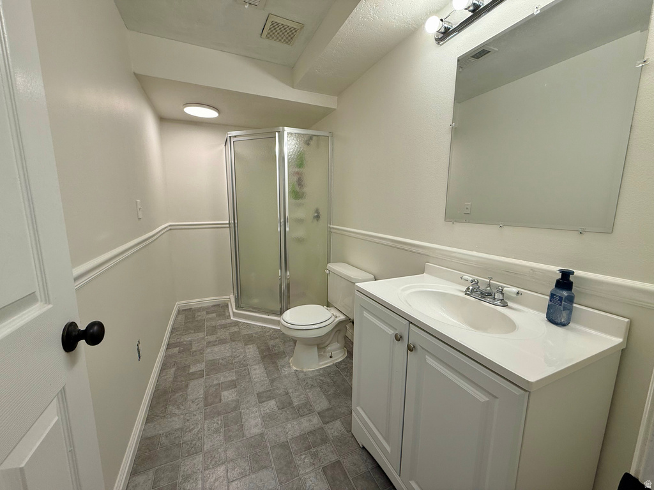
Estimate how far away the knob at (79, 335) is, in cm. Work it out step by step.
Edges: (61, 339), (104, 327)
Actual span ≈ 10.4 cm
Apparent span = sqrt((104 - 61)^2 + (339 - 327)^2) = 45 px
Focal length ≈ 260 px
Distance = focal length * actual span / apparent span = 260 * 10.4 / 45 = 60.1 cm
